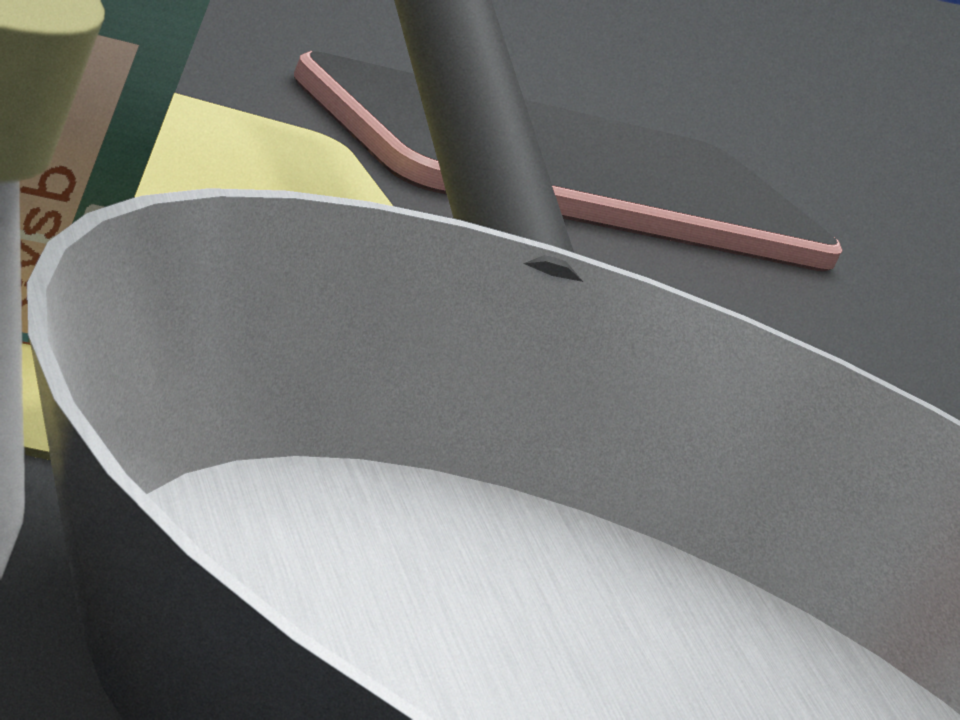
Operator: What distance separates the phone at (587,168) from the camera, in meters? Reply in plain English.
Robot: Roughly 0.808 meters from the viewpoint.
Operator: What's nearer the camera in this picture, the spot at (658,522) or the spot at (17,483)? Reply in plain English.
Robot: Closer: the spot at (17,483)
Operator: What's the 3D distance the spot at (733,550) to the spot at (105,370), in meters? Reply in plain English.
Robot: It's about 0.148 meters.
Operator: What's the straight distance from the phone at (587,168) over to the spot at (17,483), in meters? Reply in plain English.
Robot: I get 0.565 meters.
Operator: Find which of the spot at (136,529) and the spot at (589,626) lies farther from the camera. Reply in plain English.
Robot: It's the spot at (589,626).
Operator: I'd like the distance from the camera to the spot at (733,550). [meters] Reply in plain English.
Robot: Somewhere near 0.583 meters.
